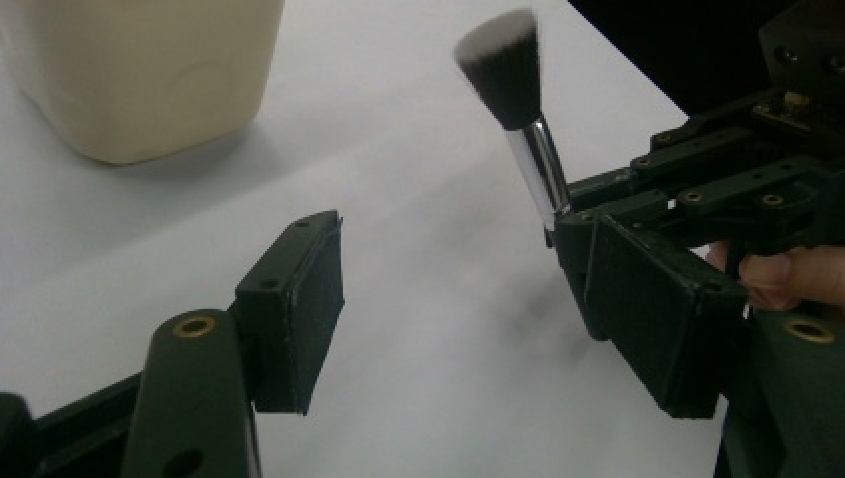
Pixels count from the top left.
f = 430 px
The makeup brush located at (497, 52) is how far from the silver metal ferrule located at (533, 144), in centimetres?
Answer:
Roughly 3.2 centimetres
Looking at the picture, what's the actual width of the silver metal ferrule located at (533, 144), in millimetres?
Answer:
Roughly 12 millimetres
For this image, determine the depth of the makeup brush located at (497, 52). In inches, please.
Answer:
Roughly 5.0 inches
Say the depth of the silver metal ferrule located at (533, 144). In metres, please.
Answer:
Roughly 0.144 metres
